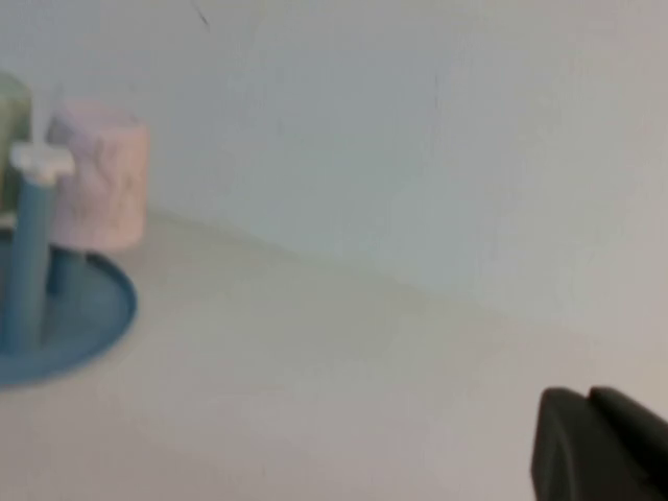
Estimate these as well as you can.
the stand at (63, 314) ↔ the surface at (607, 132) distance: 42.8 cm.
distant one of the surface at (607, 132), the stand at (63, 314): The surface at (607, 132).
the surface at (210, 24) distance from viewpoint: 50.5 cm.
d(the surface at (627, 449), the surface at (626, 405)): 1.5 cm.
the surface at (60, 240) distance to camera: 39.1 cm.
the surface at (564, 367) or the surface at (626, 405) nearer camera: The surface at (626, 405).
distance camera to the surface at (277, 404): 40.8 cm.
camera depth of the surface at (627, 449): 9.2 cm.
